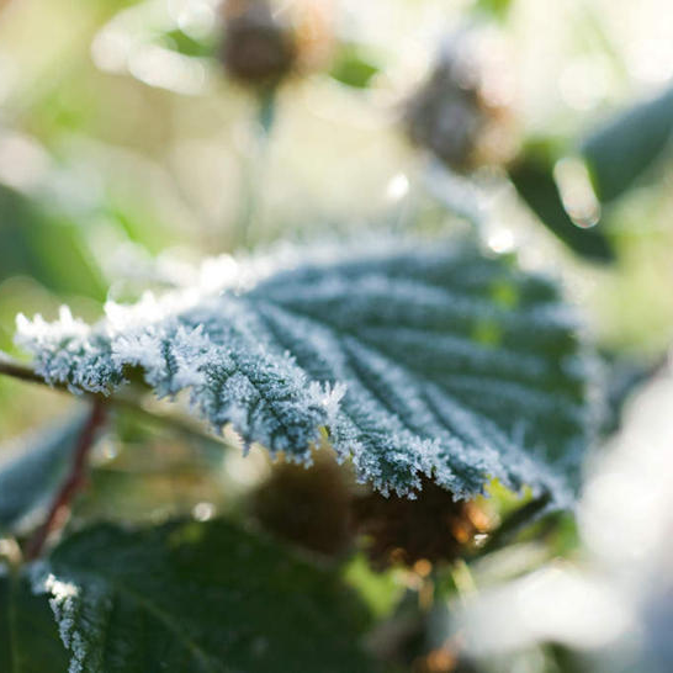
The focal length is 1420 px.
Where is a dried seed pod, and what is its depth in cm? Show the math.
Position in the image: (461, 110)
Edge pixels: (455, 38), (466, 171)
Size in the image = sqrt((466 - 455)^2 + (171 - 38)^2) = 133 px
True size ≈ 1.7 cm
Depth = focal length * true size / size in the image = 1420 * 1.7 / 133 = 18.2 cm
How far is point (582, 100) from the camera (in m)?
0.198
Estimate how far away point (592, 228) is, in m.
0.177
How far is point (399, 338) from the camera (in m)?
0.138
